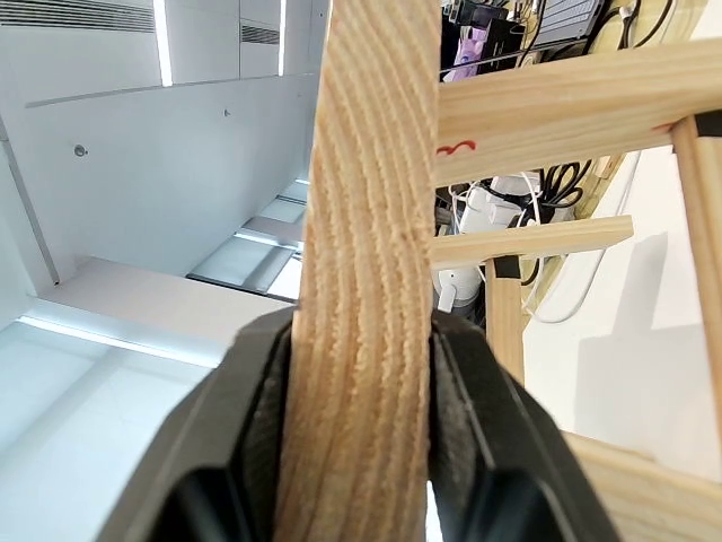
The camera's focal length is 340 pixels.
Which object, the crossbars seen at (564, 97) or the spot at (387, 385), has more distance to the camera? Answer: The crossbars seen at (564, 97).
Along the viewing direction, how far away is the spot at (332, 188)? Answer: About 7.8 centimetres.
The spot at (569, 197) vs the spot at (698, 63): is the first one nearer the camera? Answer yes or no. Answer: No.
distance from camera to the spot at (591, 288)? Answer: About 34.8 centimetres.
